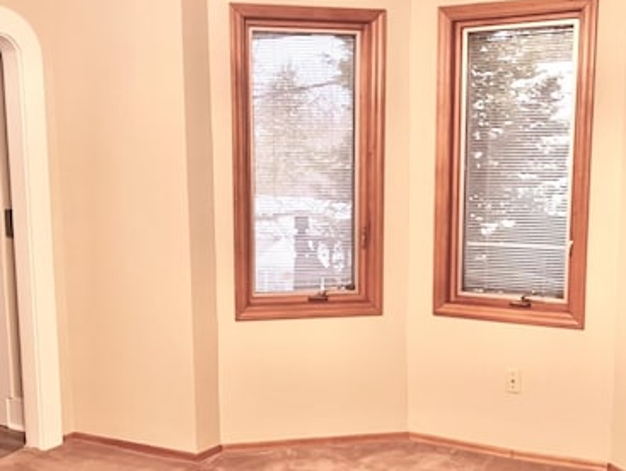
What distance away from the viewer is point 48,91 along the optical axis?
4.15m

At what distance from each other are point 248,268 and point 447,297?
983 millimetres

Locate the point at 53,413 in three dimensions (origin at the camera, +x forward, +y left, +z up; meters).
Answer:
(4.22, 1.28, -0.88)

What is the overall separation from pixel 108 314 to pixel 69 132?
892 mm

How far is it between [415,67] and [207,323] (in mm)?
1569

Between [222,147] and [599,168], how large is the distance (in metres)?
1.71

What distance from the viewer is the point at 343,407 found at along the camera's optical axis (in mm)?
4218

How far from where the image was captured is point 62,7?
162 inches

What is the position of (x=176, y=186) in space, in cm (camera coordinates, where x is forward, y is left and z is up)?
(391, 62, 22)

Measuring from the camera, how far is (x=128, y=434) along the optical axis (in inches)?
163

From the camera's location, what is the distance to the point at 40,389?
4.17 m

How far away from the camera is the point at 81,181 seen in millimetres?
4157

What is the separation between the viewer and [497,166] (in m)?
4.07

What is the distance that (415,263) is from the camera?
422cm

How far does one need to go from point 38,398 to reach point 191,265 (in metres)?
1.05

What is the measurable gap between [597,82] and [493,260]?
3.06 feet

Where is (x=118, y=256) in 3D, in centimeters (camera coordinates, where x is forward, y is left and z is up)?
(410, 93, -10)

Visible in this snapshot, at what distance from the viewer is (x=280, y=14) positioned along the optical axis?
157 inches
